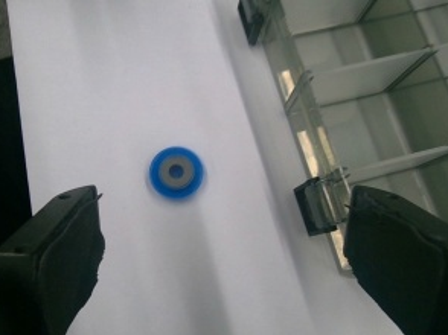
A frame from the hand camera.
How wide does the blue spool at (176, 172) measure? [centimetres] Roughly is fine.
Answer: 3 centimetres
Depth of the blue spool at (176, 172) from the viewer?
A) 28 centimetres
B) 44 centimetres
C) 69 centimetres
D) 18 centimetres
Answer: D) 18 centimetres
